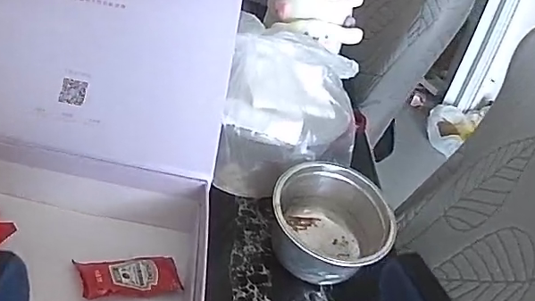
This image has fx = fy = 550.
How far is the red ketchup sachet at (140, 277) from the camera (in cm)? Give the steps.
Physical size: about 6.8 cm
Opposite edges: (81, 282), (178, 275)
Size in the image = sqrt((178 - 81)^2 + (282 - 275)^2) = 97 px
Distance from the camera = focal length * physical size / size in the image = 550 * 6.8 / 97 = 38.6 cm
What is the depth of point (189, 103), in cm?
40.7
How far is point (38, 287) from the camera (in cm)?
35.1
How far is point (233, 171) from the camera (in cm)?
44.6
